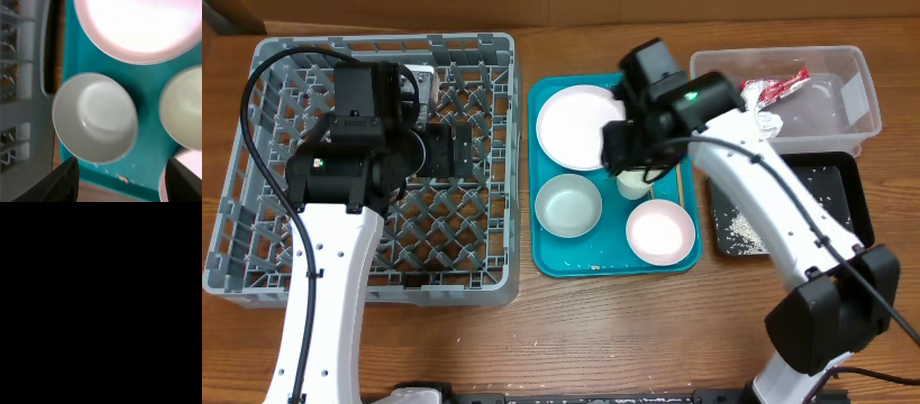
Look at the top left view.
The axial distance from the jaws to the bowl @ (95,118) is 16.9 cm.
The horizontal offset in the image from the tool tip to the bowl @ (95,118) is 4.0 cm to the left.
